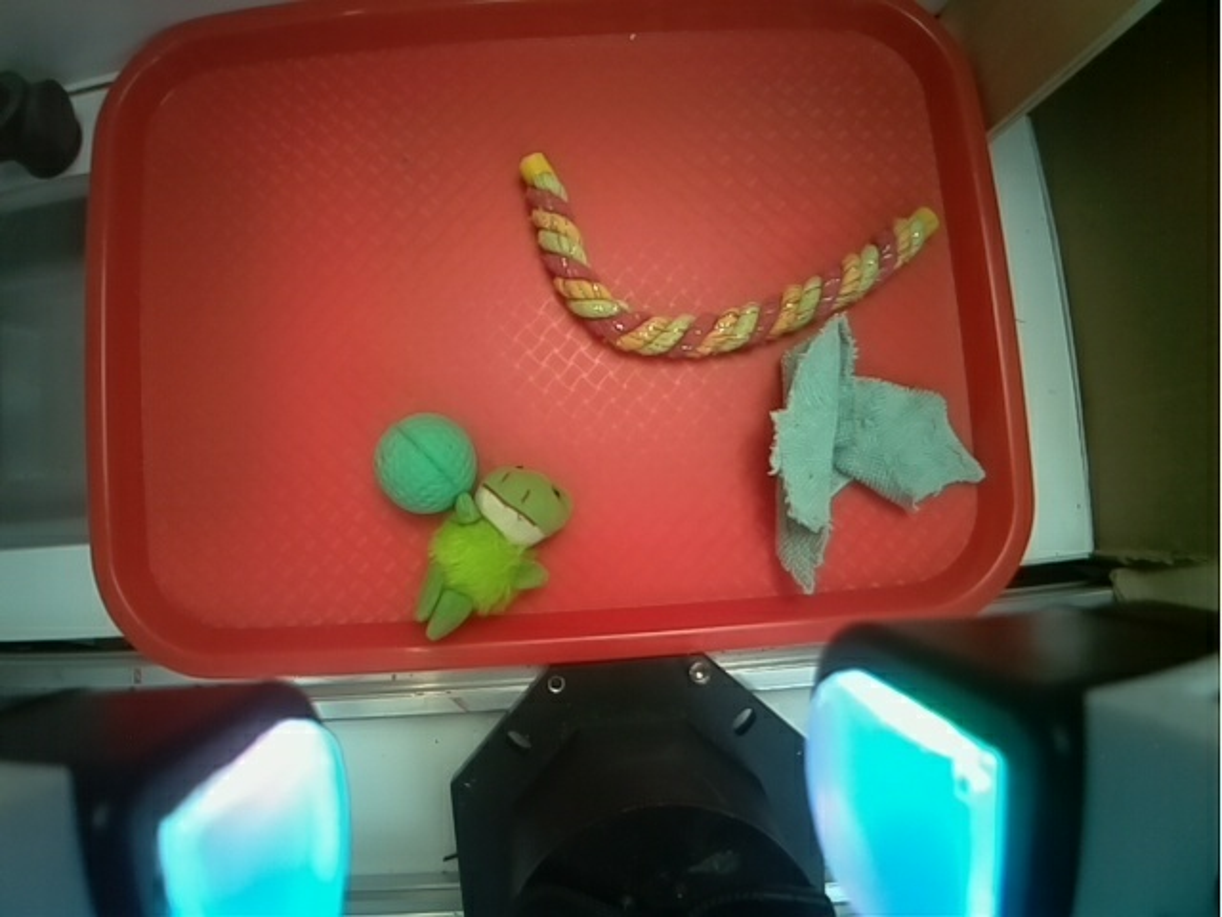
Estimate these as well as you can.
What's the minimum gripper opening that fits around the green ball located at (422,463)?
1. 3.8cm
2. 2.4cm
1.
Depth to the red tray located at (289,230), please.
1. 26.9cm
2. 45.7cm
1.
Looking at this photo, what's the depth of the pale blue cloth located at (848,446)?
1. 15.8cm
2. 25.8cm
2.
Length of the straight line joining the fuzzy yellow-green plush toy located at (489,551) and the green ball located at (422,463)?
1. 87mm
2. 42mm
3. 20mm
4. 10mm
2.
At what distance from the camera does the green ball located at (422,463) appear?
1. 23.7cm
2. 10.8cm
1.
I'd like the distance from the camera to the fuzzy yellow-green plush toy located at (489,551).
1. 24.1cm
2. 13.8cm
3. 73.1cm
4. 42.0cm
1.
